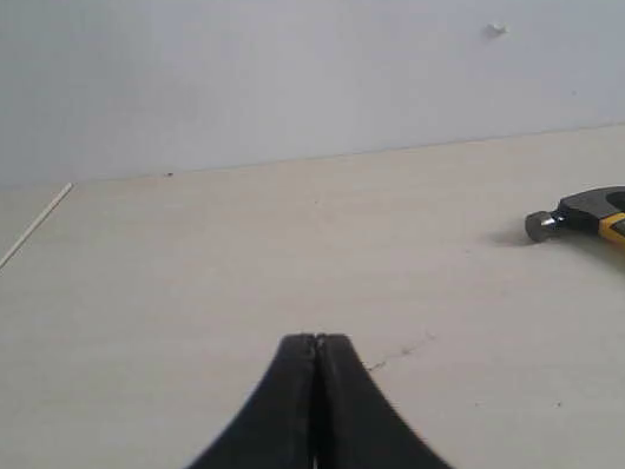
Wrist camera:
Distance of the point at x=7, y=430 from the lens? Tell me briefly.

35.6cm from the camera.

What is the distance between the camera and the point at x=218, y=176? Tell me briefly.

Somewhere near 62.7cm.

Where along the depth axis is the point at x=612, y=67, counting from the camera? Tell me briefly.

Estimated at 55.2cm.

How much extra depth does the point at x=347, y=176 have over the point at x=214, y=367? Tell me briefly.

Roughly 20.7cm.

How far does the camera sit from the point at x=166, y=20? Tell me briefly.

Close to 54.0cm.

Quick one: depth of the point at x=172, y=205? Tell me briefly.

Looks like 58.6cm.

